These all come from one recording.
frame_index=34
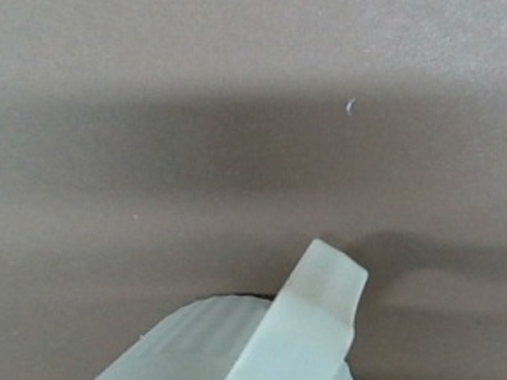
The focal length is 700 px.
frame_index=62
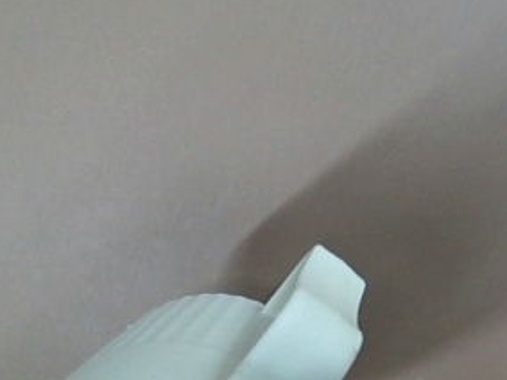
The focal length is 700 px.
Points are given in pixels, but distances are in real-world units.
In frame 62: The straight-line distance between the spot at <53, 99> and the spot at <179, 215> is 62 mm.
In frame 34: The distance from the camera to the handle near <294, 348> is 159 mm.
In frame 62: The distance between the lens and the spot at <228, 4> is 257 mm.
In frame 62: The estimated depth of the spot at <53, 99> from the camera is 273 mm.
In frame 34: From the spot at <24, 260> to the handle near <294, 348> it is 118 mm.
